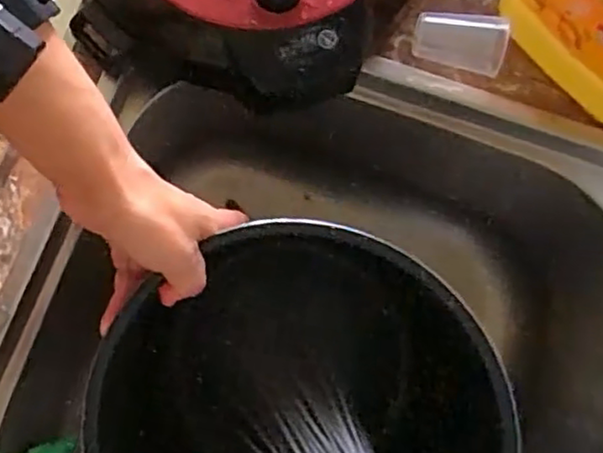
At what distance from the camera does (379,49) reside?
474 millimetres

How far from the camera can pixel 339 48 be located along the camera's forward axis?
1.388 ft

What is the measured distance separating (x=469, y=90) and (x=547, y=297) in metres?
0.186

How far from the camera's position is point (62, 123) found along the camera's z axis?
30.0 centimetres

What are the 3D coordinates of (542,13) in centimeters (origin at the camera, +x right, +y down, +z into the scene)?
(15.9, -14.5, 45.2)

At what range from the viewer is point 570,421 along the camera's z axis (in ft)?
1.827

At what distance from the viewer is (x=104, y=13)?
0.419m

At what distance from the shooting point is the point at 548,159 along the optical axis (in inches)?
19.36

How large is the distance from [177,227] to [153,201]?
0.066 ft

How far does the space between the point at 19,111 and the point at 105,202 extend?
6.2 centimetres

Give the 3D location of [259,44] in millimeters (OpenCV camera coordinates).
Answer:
(-27, -118, 408)

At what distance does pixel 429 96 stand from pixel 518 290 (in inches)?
7.36

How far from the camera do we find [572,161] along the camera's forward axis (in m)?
0.491

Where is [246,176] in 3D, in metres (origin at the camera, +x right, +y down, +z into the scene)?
(-0.053, -0.047, 0.601)

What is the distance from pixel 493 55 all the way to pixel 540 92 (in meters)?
0.048

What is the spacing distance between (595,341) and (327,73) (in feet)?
0.978

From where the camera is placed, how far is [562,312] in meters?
0.563

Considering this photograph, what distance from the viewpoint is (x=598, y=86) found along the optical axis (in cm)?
46.8
